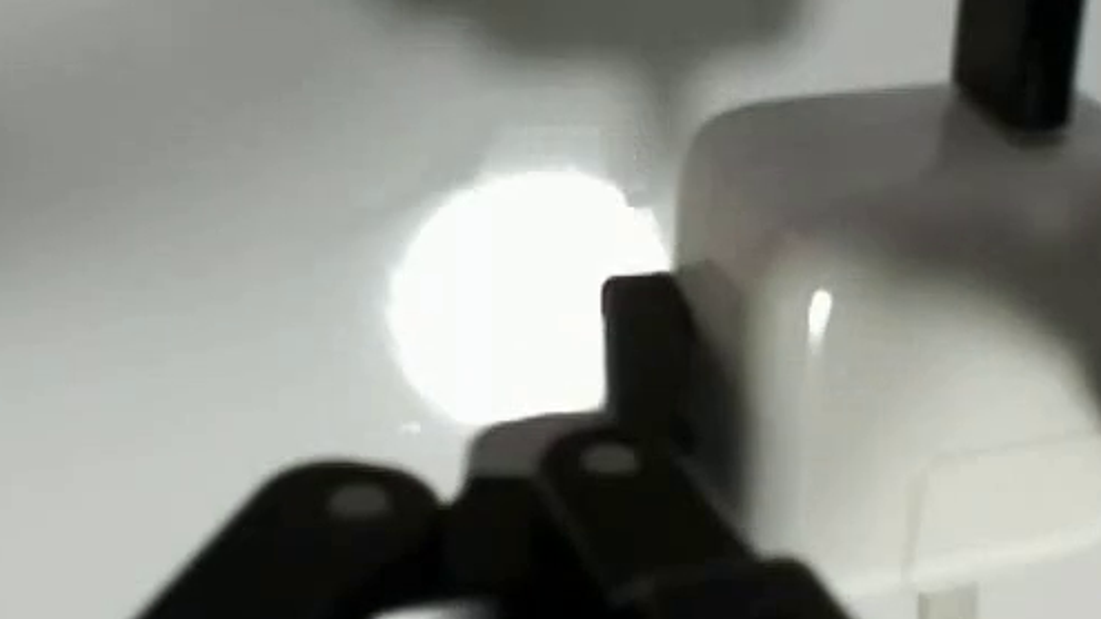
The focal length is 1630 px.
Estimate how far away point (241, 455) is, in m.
0.22
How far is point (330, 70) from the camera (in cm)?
20.2
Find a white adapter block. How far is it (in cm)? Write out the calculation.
Location: (926, 263)
Edge pixels: (901, 585), (948, 88)
Span in the image = √((948 − 901)² + (585 − 88)²) = 499 px
Real span ≈ 4.9 cm
Distance = focal length × real span / span in the image = 1630 × 4.9 / 499 = 16.0 cm
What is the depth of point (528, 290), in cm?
22.2
